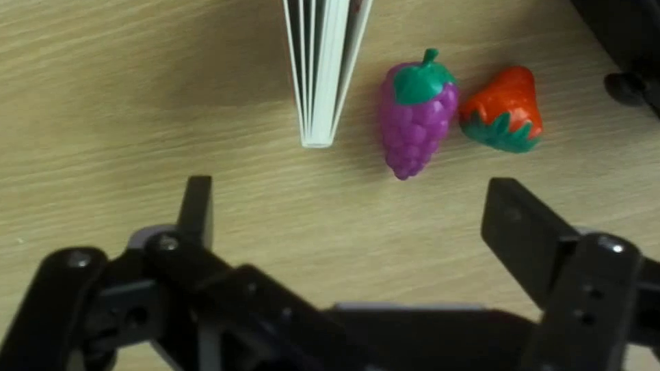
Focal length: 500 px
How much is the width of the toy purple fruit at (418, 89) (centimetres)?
4.1
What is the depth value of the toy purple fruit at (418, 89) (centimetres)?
27.6
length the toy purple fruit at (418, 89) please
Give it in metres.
0.066
